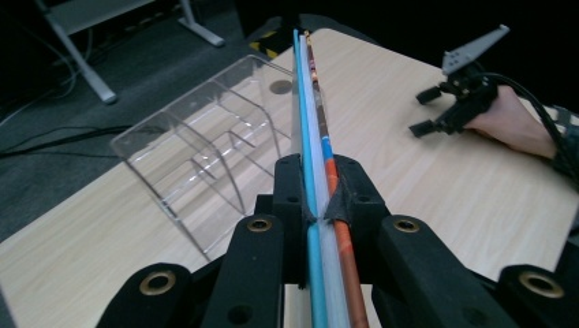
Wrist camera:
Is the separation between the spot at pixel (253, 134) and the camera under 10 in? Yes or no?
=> no
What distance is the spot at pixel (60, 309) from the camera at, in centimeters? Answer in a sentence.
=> The estimated depth of the spot at pixel (60, 309) from the camera is 37.9 cm.
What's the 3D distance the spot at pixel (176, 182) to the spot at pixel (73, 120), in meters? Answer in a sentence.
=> distance from the spot at pixel (176, 182) to the spot at pixel (73, 120) is roughly 1.444 m
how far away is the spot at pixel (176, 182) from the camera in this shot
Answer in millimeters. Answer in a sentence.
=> The estimated depth of the spot at pixel (176, 182) from the camera is 492 mm.
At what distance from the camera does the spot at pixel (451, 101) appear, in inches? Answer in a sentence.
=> The spot at pixel (451, 101) lies at roughly 22.2 in from the camera.
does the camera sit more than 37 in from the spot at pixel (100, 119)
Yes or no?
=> yes
